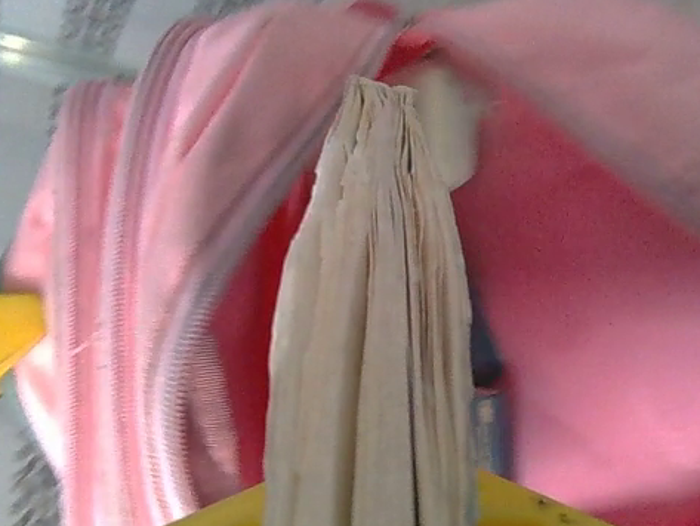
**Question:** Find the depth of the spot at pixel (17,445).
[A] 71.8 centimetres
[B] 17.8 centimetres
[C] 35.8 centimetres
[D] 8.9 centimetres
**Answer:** A

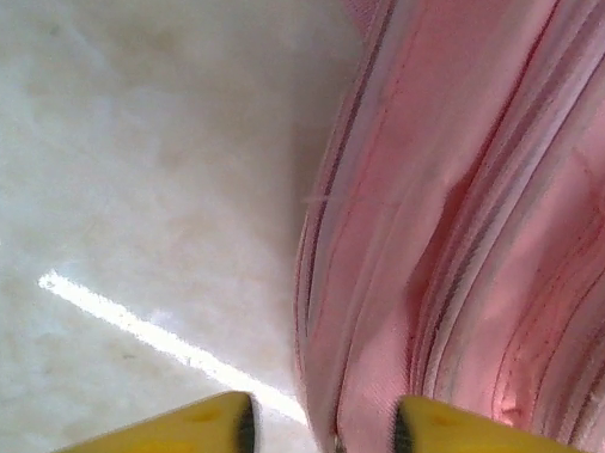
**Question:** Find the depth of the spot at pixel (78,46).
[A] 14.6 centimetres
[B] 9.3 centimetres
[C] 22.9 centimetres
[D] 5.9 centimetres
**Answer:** A

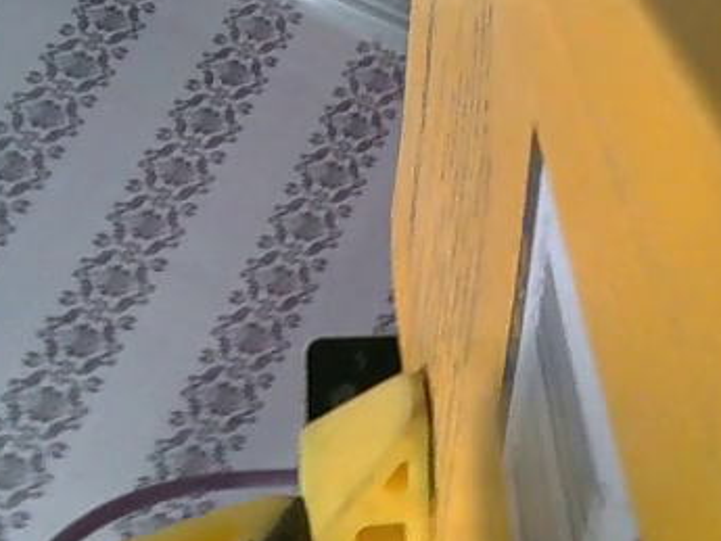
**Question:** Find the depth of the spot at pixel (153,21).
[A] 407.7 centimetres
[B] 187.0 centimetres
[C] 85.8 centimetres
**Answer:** C

